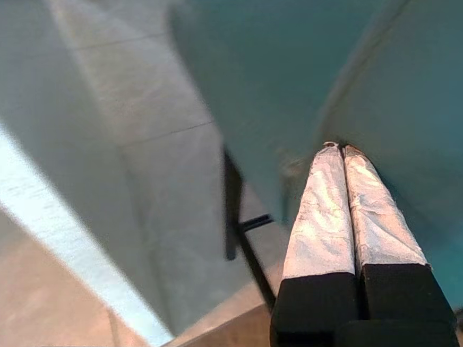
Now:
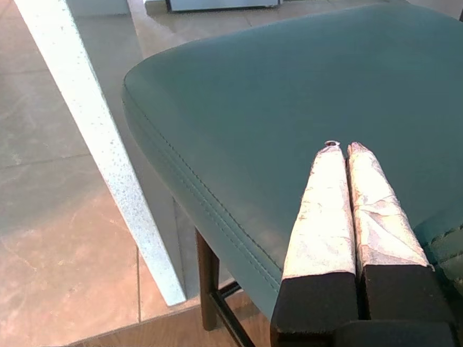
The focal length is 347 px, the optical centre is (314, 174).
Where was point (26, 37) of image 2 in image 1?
out of view
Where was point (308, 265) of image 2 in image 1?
on the gripper
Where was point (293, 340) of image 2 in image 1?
on the gripper
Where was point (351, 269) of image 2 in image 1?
on the gripper
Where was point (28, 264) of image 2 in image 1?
out of view
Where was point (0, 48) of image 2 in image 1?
out of view
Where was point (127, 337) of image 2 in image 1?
out of view
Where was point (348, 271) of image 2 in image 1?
on the gripper
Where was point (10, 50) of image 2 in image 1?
out of view
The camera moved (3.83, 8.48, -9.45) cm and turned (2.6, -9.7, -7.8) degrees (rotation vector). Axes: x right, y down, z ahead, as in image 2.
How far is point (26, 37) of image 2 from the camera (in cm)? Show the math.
In image 1: out of view, so can't triangulate
Depth by eye ≈ 164.0 cm
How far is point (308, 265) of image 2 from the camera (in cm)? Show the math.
In image 1: it moves with the camera, so can't triangulate
Depth by eye ≈ 8.2 cm
